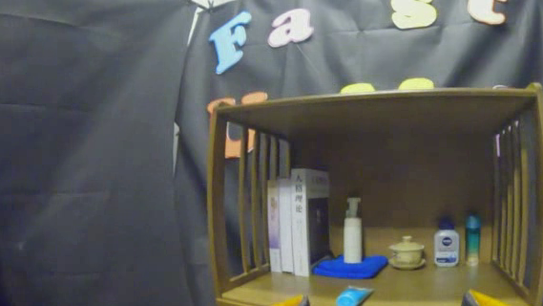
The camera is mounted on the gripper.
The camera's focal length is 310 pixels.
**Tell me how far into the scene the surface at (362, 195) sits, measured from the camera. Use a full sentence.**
Along the camera's viewing axis, the surface at (362, 195) is 75.3 centimetres out.

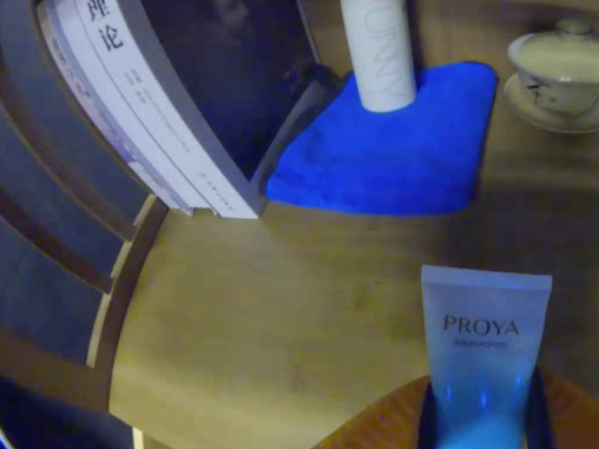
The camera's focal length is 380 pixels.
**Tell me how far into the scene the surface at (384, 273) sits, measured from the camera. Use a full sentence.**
Along the camera's viewing axis, the surface at (384, 273) is 18.2 centimetres out.

